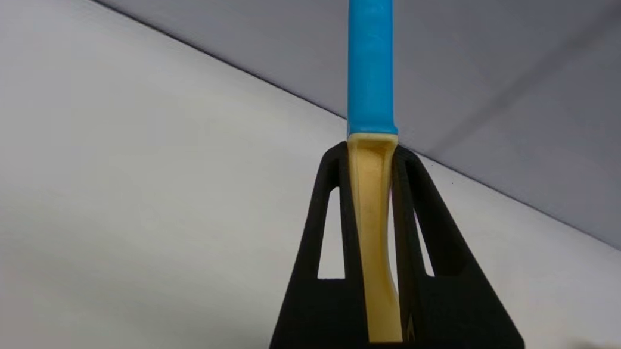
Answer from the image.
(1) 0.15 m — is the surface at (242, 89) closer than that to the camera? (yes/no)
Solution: no
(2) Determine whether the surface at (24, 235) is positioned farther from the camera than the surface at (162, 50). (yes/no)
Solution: no
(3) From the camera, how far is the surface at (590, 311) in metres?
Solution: 0.339 m
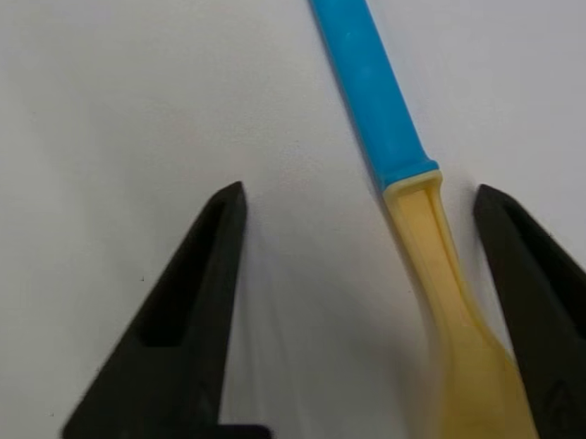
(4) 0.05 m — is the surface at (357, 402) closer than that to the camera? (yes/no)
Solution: no
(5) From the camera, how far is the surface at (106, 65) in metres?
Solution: 0.111 m
